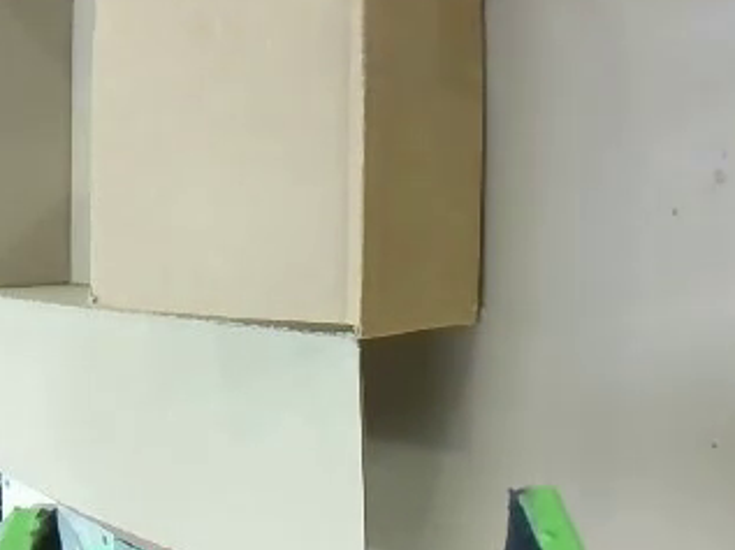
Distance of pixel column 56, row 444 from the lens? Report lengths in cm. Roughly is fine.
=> 49 cm
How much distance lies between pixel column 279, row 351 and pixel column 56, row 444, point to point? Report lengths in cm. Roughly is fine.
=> 21 cm
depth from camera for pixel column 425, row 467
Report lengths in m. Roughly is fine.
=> 0.44 m
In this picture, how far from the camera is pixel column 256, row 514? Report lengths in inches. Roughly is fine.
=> 15 in
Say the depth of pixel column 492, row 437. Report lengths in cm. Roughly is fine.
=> 41 cm
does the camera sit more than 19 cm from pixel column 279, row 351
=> yep
